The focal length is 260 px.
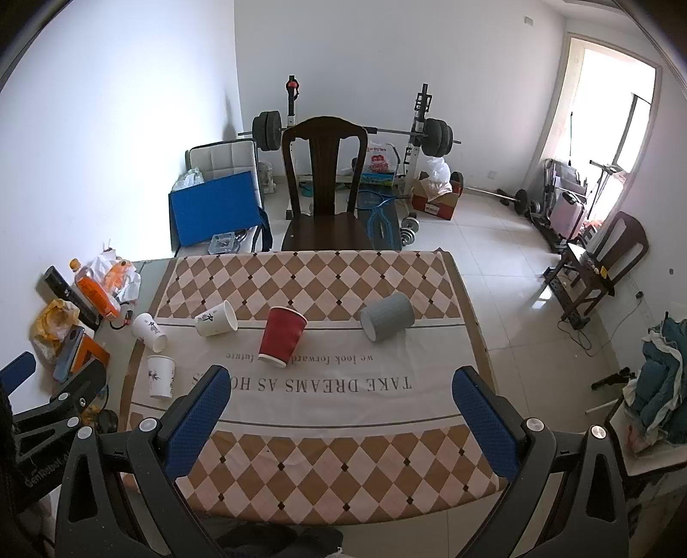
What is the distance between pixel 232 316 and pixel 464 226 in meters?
2.102

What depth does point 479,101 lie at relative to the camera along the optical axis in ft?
5.539

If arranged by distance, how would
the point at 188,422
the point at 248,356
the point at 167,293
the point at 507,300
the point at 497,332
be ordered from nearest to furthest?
the point at 188,422, the point at 248,356, the point at 167,293, the point at 497,332, the point at 507,300

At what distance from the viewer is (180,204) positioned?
3.550ft

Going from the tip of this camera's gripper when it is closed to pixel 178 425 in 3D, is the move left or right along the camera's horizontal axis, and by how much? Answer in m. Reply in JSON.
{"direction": "left", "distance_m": 0.055}

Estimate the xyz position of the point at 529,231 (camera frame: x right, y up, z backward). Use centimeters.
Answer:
(192.5, 61.2, -216.5)

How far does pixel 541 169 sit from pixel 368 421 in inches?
122.02

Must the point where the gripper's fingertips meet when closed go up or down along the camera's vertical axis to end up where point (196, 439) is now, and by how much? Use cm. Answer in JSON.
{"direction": "down", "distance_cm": 1.7}

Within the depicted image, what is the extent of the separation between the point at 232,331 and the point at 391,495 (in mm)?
490

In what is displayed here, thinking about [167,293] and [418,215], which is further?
[418,215]

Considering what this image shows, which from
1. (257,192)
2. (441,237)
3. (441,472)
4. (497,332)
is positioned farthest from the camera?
(441,237)

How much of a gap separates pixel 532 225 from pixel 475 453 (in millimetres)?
2757

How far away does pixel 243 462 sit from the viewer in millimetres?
408

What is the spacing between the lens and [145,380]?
0.485 m

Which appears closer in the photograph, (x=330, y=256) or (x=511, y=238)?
(x=330, y=256)

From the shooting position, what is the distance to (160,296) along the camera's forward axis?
0.641 metres

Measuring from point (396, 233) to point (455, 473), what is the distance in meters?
1.577

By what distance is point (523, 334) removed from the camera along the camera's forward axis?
1428mm

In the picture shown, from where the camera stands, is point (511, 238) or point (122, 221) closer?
point (122, 221)

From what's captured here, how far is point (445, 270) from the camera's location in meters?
0.738

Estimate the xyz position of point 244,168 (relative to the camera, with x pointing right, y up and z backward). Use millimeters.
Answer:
(-518, 654, -1231)

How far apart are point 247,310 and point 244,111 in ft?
6.873

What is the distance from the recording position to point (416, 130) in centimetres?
174.5

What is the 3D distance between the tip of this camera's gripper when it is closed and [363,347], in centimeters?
46.5

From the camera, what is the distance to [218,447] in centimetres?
42.2

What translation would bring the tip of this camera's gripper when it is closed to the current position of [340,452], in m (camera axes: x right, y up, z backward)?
(-0.004, -0.269, -0.309)

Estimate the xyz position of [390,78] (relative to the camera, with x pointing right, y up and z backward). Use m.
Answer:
(0.400, 1.745, -1.623)
